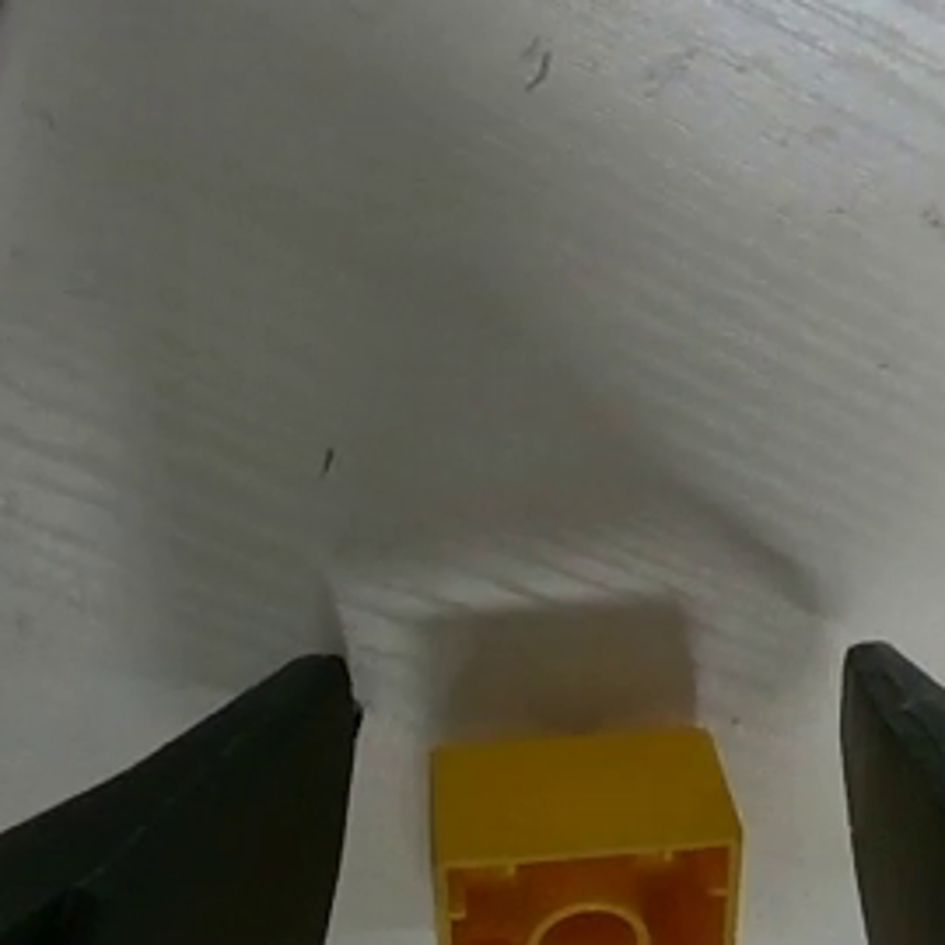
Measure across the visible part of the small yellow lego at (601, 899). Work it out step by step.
True span ~ 3.0 cm
Opposite edges: (440, 910), (736, 891)
Span in pixels = sqrt((736 - 440)**2 + (910 - 891)**2) = 297 px
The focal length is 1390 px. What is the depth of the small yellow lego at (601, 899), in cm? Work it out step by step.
Distance from the camera = focal length * true span / span in pixels = 1390 * 3.0 / 297 = 14.0 cm
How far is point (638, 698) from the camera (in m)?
0.160
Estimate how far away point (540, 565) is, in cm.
15.0
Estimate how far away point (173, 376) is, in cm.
13.4
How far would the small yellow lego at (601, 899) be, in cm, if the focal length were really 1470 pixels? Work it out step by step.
Distance from the camera = focal length * true span / span in pixels = 1470 * 3.0 / 297 = 14.8 cm
